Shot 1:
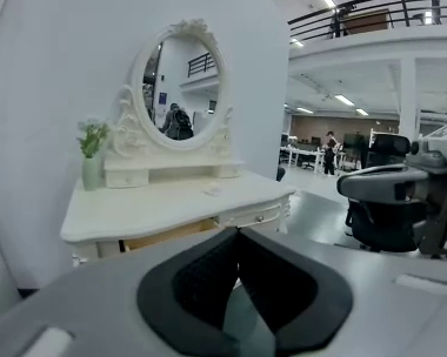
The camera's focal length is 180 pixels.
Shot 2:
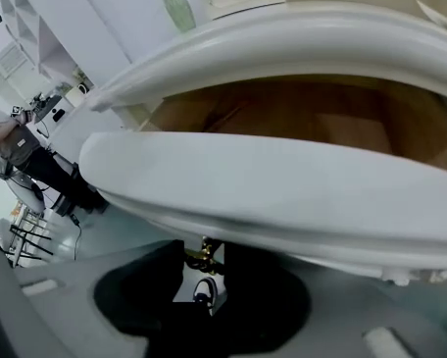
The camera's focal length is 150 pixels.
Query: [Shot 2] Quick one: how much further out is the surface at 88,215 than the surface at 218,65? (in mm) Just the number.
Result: 1128
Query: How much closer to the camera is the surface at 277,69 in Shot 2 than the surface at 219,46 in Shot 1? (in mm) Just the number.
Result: 820
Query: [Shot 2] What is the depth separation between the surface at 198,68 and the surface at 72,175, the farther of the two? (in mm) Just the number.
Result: 867
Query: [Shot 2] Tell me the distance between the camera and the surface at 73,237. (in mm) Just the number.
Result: 1092
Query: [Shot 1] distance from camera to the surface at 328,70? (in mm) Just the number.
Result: 3017
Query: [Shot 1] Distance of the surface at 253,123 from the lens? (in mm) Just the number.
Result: 1231
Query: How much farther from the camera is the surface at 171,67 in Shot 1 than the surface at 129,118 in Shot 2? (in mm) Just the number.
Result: 608
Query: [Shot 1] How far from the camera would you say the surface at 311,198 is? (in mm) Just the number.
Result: 3216
